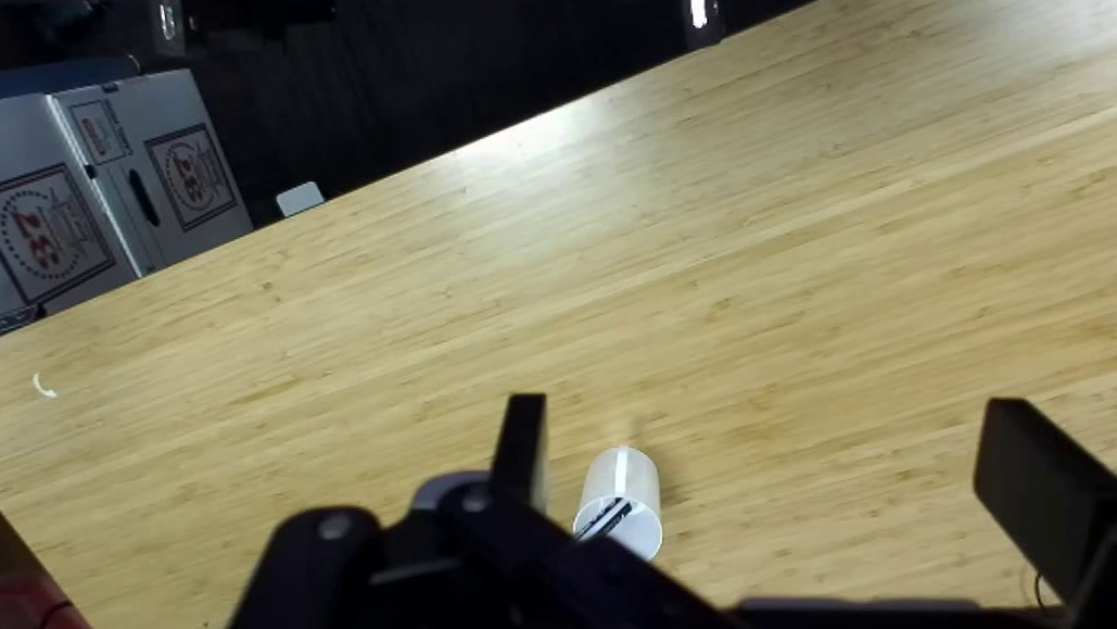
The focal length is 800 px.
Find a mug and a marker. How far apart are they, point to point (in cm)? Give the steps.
Mug: at (642, 480), depth: about 67.0 cm
Marker: at (609, 517), depth: about 64.6 cm
Difference in the image plane: about 3.7 cm
Depth difference = 67.0 - 64.6 = 2.4 cm
Total distance = sqrt(difference in the image plane^2 + depth difference^2) = sqrt(3.7^2 + 2.4^2) = 4.4 cm
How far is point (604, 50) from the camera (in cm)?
135.2
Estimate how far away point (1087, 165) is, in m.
0.60
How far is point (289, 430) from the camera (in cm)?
72.7
